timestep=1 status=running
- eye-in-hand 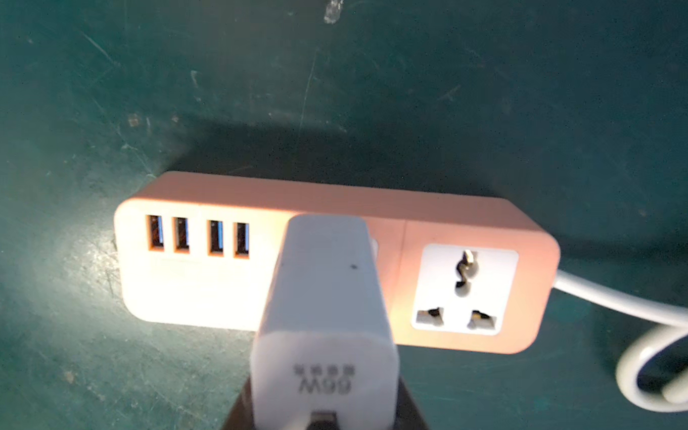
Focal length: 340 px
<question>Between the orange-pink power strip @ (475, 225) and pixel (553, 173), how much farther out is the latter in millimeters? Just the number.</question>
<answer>26</answer>
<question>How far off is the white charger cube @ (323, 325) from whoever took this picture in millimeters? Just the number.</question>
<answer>64</answer>
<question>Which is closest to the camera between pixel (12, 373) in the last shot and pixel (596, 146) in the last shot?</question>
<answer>pixel (596, 146) in the last shot</answer>
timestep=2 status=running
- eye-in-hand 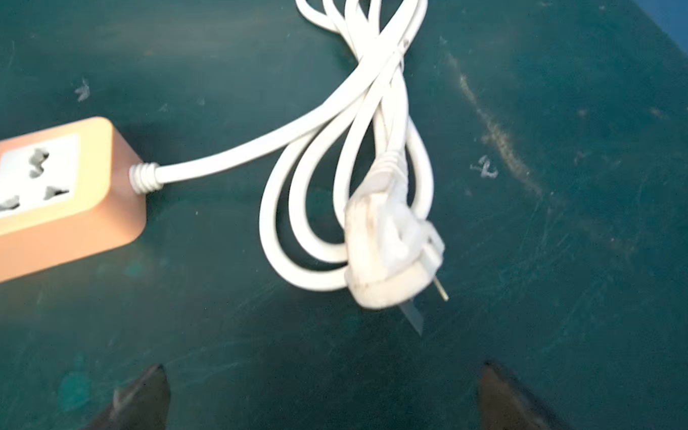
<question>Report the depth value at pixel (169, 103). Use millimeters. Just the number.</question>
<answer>199</answer>
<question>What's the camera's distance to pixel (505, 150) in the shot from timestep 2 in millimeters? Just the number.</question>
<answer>193</answer>
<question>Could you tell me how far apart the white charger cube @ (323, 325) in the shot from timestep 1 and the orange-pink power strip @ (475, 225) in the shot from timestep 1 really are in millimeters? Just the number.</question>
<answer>78</answer>
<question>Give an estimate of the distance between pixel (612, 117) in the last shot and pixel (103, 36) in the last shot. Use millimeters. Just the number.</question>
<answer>341</answer>
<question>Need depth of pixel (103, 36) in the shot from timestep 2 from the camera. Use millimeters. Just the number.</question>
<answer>229</answer>
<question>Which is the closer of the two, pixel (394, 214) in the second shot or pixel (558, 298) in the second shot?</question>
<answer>pixel (394, 214) in the second shot</answer>
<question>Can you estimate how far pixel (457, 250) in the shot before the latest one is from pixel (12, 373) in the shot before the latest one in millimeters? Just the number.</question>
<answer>235</answer>
